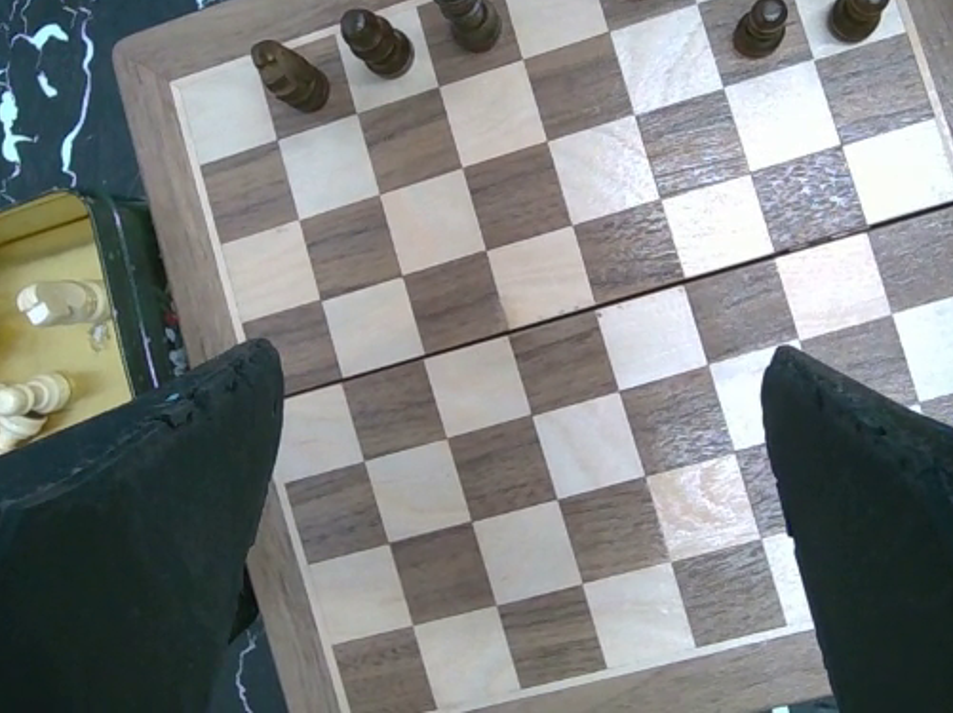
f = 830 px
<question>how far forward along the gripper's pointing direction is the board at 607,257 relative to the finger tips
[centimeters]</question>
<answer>9.7 cm</answer>
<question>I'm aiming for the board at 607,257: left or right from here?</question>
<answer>Right</answer>
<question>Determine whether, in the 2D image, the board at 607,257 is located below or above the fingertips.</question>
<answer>Above</answer>
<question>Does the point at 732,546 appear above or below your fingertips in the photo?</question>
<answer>Below</answer>
